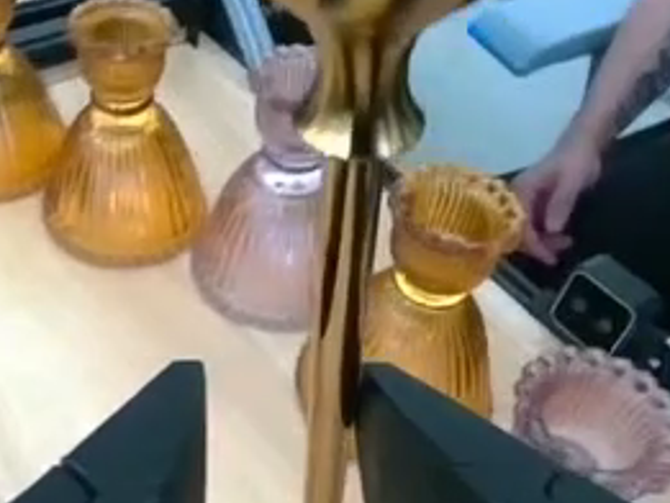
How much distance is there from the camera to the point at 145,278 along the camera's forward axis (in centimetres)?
32.3

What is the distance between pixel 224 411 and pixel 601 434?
0.131m

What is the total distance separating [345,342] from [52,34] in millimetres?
631

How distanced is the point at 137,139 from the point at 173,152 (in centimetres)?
1.6

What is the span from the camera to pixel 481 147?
2014mm

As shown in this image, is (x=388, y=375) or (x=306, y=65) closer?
(x=388, y=375)

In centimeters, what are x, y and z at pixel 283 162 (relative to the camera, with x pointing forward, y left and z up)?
(29.1, 1.9, 3.1)

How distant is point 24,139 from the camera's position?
13.17 inches

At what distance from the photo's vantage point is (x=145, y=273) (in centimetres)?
32.4

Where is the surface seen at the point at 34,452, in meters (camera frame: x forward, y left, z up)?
(0.256, 0.097, -0.065)

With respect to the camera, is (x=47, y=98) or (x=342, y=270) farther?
(x=47, y=98)

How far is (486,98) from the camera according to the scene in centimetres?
216.8

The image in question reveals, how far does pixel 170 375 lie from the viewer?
0.325ft

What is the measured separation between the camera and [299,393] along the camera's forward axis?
297 millimetres

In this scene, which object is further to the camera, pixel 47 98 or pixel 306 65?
pixel 47 98

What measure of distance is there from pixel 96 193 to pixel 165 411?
0.244m

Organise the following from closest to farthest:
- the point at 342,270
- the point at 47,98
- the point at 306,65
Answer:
1. the point at 342,270
2. the point at 306,65
3. the point at 47,98

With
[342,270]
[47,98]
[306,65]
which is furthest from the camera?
[47,98]

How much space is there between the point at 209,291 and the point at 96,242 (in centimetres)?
4.9

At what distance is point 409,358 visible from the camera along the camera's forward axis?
268 millimetres

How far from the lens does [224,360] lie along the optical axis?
30.1 cm

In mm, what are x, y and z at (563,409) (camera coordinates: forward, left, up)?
(202, -52, -37)

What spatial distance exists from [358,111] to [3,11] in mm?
264
